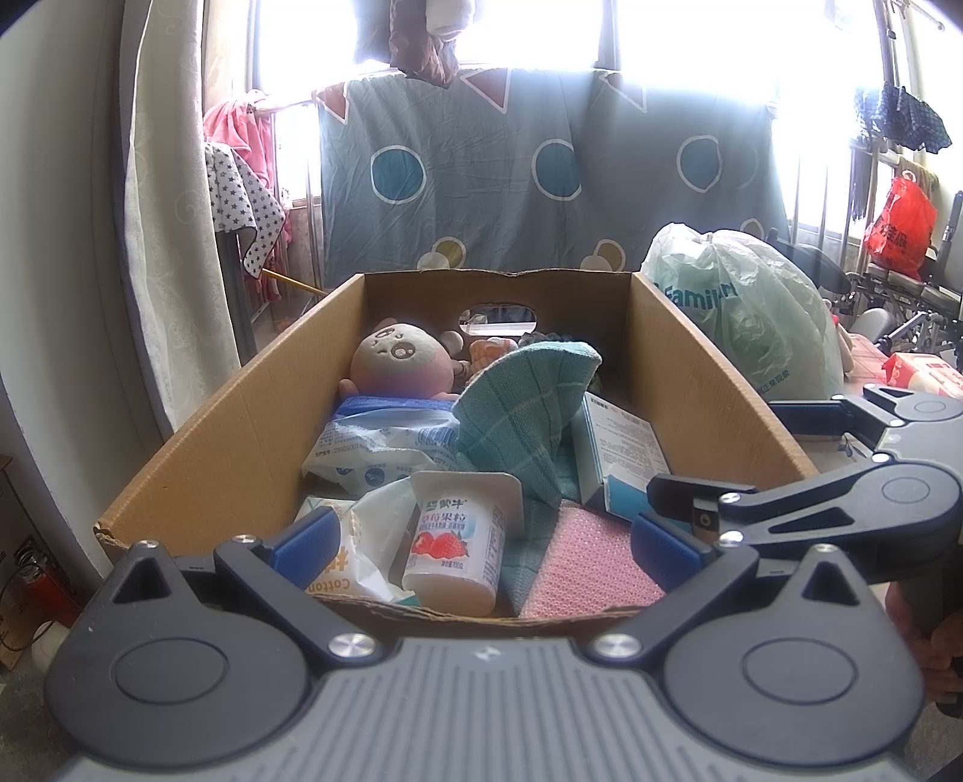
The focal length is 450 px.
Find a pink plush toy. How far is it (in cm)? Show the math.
Location: (401, 361)
Opposite edges: (352, 358), (451, 358)
Size in the image = 451 − 352 = 99 px
Physical size ≈ 8.4 cm
Depth = focal length × physical size / size in the image = 450 × 8.4 / 99 = 38.2 cm
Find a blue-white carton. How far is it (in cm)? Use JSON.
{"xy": [620, 458], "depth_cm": 27.2}
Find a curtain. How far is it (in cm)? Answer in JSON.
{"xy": [175, 241], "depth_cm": 62.0}
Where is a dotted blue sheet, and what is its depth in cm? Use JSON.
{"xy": [542, 169], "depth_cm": 137.9}
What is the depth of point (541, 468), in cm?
26.2
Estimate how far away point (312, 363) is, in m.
0.306
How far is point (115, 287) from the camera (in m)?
0.484
